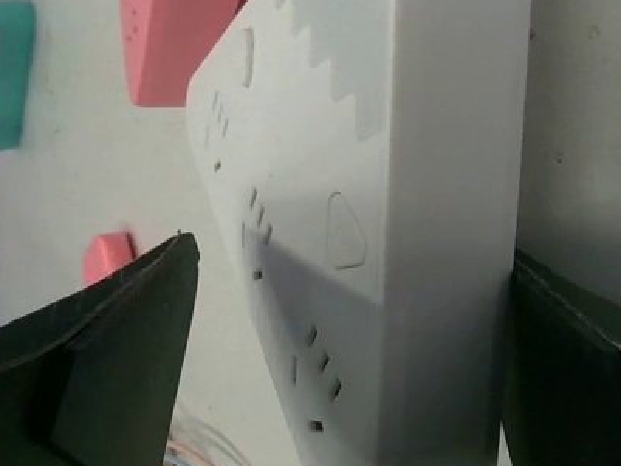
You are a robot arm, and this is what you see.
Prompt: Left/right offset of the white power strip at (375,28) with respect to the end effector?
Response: 0.7 cm right.

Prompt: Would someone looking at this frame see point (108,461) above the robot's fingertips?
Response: No.

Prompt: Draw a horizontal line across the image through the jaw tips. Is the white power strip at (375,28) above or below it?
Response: Above.

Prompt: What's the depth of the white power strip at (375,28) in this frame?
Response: About 9.9 cm.

